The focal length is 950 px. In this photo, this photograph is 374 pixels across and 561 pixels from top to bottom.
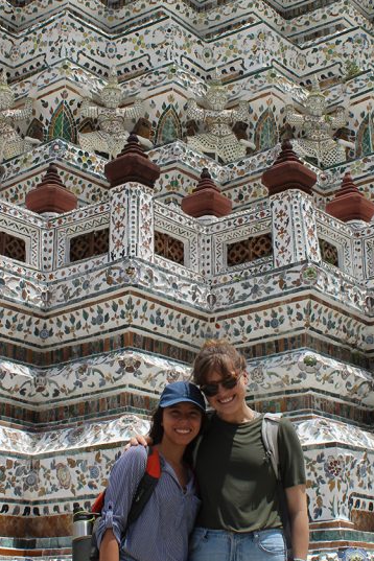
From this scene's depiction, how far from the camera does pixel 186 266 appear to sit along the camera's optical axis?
8.50m

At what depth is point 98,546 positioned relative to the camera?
3399 millimetres

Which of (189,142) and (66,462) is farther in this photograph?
(189,142)

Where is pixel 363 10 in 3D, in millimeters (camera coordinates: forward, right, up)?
(15727, 2972, 4545)

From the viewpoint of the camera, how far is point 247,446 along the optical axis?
11.5ft

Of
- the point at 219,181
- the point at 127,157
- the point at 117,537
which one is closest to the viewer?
the point at 117,537

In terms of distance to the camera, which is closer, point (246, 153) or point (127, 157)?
point (127, 157)

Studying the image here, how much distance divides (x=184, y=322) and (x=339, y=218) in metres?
1.94

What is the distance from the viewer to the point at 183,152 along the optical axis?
1138 cm

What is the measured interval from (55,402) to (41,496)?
2.79 ft

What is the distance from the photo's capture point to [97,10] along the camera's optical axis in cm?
1484

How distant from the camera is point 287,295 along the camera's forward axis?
7.87 meters

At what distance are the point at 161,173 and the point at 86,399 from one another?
14.1ft

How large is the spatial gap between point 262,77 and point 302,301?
19.0 ft

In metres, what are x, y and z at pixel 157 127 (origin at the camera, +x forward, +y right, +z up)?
(12.36, -0.39, 2.01)

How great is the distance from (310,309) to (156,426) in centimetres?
446

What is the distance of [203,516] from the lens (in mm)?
3439

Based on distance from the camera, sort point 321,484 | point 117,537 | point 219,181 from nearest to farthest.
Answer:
point 117,537 < point 321,484 < point 219,181

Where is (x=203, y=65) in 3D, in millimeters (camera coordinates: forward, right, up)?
(14011, 242, 3220)

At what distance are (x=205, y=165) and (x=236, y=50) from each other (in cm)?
332

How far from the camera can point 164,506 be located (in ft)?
11.2

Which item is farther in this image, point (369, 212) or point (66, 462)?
point (369, 212)

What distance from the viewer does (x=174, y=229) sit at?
27.8ft
